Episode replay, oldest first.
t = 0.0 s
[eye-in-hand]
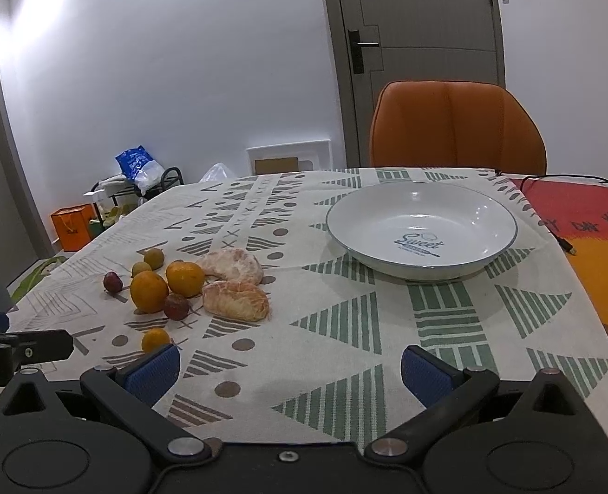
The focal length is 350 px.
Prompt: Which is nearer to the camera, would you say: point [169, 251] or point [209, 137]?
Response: Point [169, 251].

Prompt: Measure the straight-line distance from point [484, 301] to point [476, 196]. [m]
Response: 0.16 m.

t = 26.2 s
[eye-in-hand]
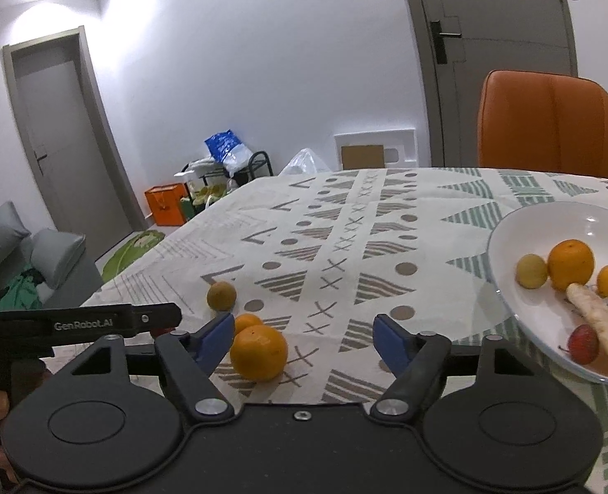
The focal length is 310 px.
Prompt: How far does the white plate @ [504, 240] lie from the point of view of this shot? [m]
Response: 0.21 m.

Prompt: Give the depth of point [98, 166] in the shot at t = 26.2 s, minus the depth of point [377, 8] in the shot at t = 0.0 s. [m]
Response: 0.78 m.

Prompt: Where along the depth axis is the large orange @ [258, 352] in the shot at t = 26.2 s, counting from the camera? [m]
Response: 0.18 m.

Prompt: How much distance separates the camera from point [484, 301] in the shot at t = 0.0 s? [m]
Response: 0.28 m.

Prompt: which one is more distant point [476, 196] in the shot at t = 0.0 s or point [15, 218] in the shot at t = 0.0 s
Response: Point [15, 218] in the shot at t = 0.0 s.

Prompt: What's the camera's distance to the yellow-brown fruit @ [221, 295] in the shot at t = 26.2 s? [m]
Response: 0.26 m.

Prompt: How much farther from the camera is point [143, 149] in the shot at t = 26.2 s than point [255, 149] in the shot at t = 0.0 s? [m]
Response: 0.47 m.

